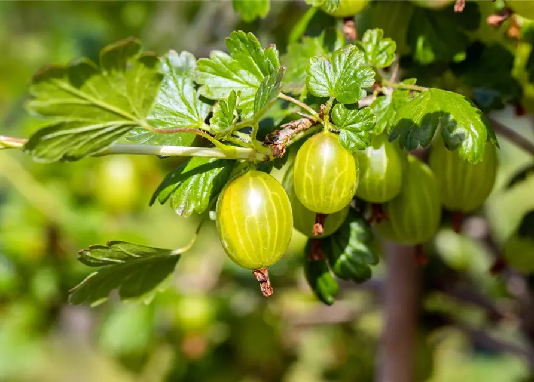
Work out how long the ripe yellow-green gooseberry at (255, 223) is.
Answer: 26 mm.
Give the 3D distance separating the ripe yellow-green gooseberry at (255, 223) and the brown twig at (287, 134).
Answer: 21 mm.
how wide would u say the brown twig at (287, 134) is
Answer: 3 mm.
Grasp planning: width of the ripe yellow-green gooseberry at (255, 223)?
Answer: 16 mm.
